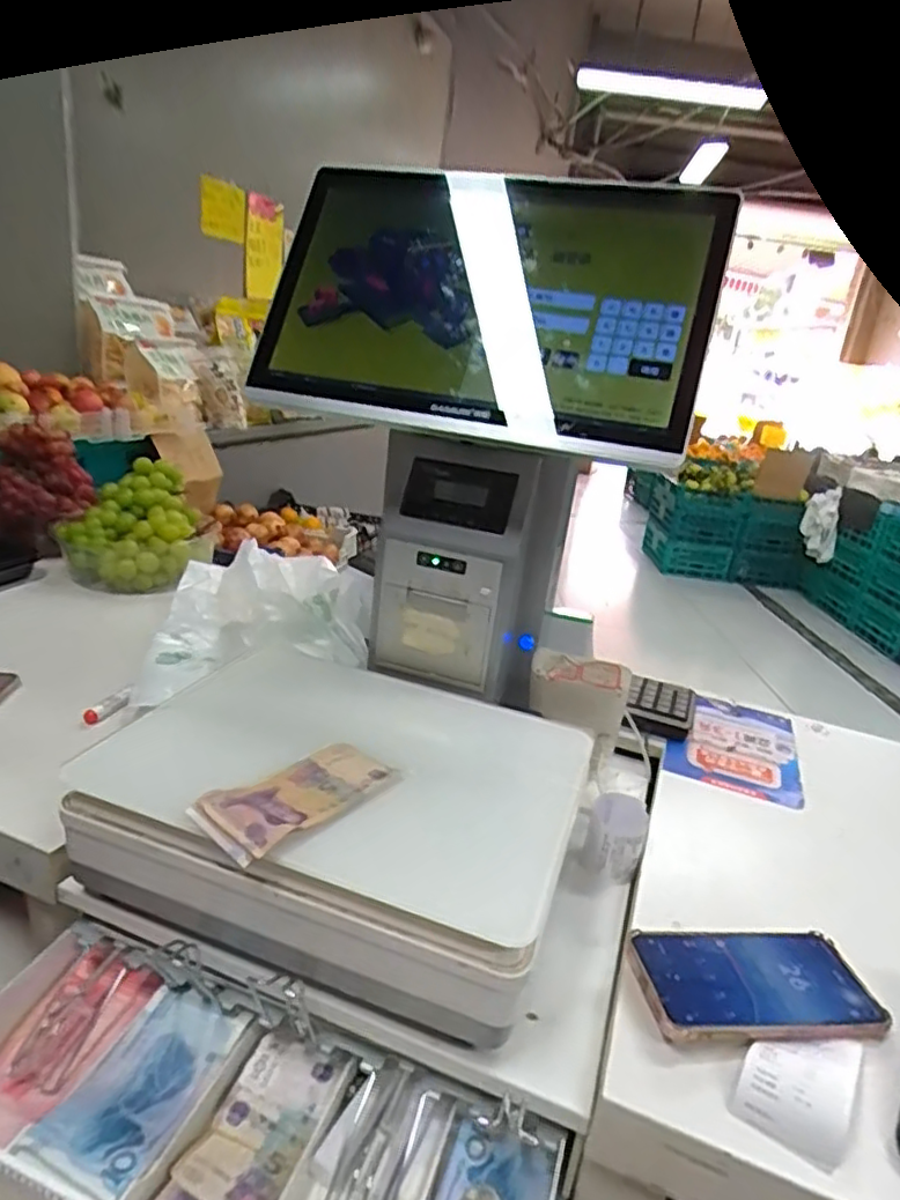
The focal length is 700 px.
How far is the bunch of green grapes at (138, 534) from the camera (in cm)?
102.8
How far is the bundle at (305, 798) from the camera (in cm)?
47.1
